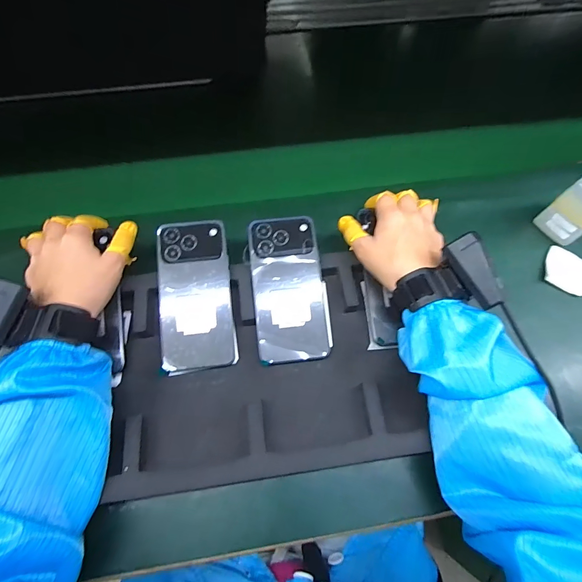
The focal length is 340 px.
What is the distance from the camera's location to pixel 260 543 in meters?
0.306

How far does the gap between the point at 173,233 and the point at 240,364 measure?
0.163 metres

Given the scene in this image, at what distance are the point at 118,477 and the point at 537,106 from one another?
1330 millimetres

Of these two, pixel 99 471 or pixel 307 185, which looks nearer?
pixel 99 471

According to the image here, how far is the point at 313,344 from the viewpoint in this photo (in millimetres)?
363

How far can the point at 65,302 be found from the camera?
12.55 inches

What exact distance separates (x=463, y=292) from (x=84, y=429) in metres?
0.360

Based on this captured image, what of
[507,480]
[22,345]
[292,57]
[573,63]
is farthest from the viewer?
[573,63]

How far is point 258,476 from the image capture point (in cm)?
30.6

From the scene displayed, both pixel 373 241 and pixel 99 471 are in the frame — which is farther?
pixel 373 241

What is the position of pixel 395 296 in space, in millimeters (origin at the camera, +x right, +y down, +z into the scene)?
(105, 6, 342)

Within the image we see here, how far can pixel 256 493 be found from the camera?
0.322 meters

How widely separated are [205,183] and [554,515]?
51.9 centimetres

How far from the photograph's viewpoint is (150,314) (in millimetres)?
370

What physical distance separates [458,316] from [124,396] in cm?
34.0

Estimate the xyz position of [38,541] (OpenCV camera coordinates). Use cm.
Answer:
(-17.9, 17.7, 24.1)

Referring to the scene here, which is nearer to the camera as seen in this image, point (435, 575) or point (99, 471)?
point (99, 471)

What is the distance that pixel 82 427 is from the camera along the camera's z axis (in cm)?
29.2

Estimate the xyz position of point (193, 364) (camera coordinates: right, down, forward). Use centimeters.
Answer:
(-10.3, 7.7, 35.9)

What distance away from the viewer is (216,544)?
30.9cm

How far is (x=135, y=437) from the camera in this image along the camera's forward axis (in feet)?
1.036

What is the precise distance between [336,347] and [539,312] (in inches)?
10.16

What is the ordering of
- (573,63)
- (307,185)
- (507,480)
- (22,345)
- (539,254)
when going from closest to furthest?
(507,480)
(22,345)
(539,254)
(307,185)
(573,63)
